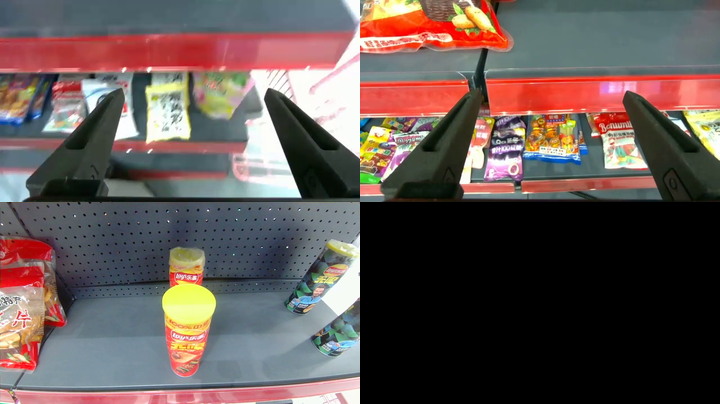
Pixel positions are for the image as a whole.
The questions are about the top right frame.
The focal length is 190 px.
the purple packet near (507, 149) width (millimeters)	89
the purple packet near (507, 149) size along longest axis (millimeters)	132
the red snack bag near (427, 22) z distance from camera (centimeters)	19.4
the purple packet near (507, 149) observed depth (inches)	19.8
